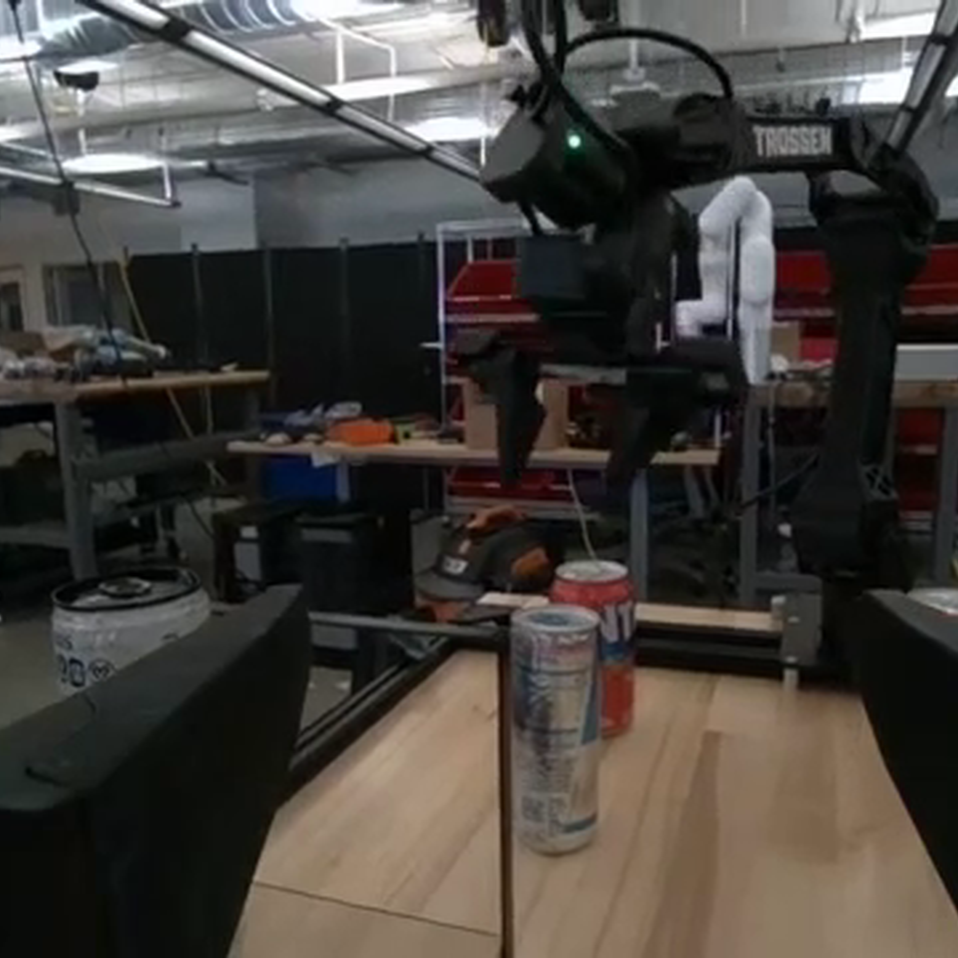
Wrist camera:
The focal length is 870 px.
<question>How far are you from the white can seen at (x=123, y=613)? Measure from the fingertips. Measure in metres.</question>
<answer>0.257m</answer>
